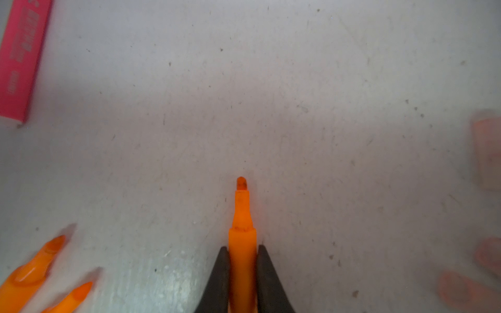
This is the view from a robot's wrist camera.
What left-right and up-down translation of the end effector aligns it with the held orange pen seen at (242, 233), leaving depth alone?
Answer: 0.001 m left and 0.016 m up, then it's aligned.
